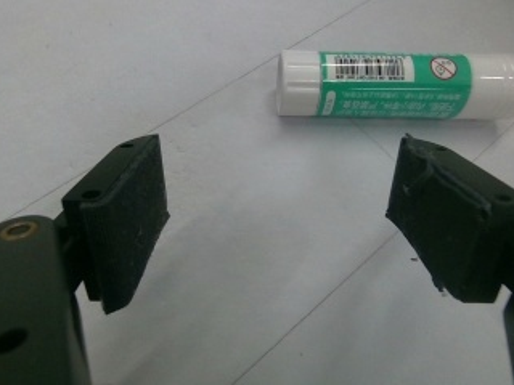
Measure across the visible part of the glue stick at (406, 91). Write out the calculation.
Real size ≈ 2.4 cm
Edges: (406, 118), (407, 54)
Size in the image = √((407 - 406)² + (118 - 54)²) = 64 px
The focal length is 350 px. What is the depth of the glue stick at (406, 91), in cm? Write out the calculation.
Depth = focal length · real size / size in the image = 350 · 2.4 / 64 = 13.1 cm
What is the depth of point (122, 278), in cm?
8.0
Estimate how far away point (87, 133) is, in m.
0.141
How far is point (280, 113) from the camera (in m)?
0.139
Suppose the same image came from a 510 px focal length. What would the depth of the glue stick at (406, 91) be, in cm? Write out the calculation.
Depth = focal length · real size / size in the image = 510 · 2.4 / 64 = 19.1 cm
